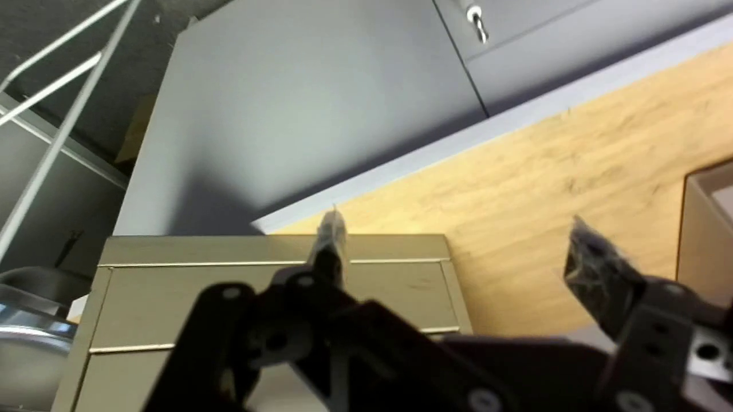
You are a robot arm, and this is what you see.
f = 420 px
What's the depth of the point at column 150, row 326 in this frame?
Around 395 mm.
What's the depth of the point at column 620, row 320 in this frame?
Around 128 mm.
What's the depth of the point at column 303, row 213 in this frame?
Around 463 mm.
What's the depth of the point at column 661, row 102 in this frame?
Around 379 mm.
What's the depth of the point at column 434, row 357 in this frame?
Around 80 mm.
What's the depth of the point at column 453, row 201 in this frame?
Around 451 mm.
